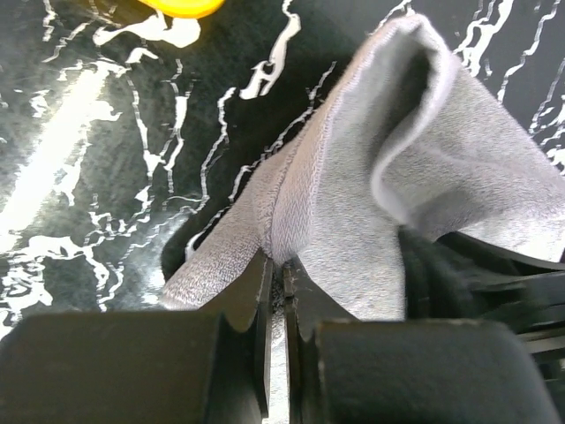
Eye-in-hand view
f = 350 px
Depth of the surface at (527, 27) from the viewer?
Approx. 230 mm

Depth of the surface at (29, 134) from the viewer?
Approx. 166 mm

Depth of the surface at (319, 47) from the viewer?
Approx. 194 mm

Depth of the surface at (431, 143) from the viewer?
Approx. 224 mm

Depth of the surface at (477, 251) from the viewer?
Approx. 191 mm

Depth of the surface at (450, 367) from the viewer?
Approx. 32 mm

